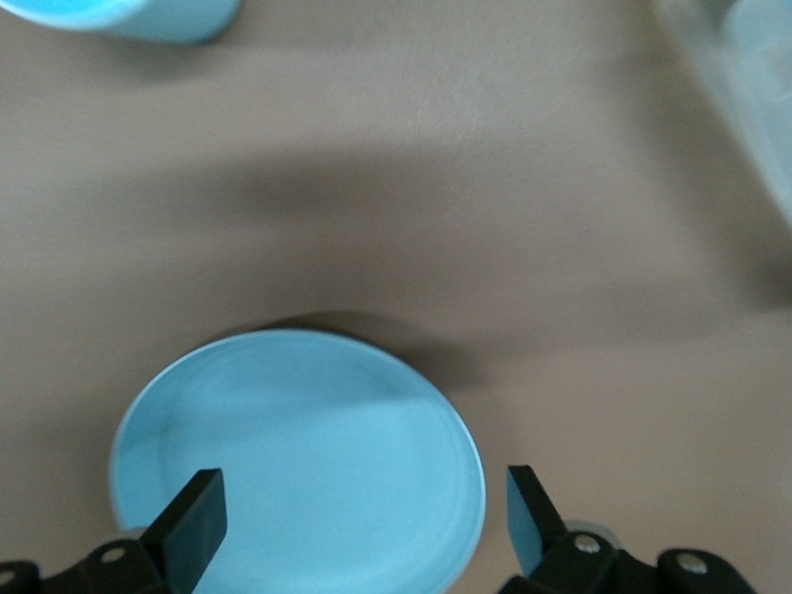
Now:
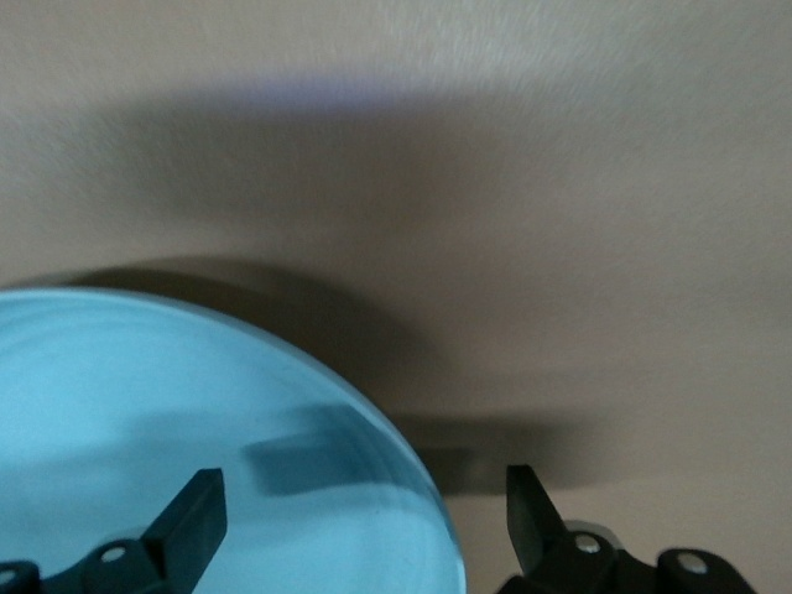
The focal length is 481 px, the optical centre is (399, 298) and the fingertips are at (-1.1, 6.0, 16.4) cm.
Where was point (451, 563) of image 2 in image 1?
[476, 472]
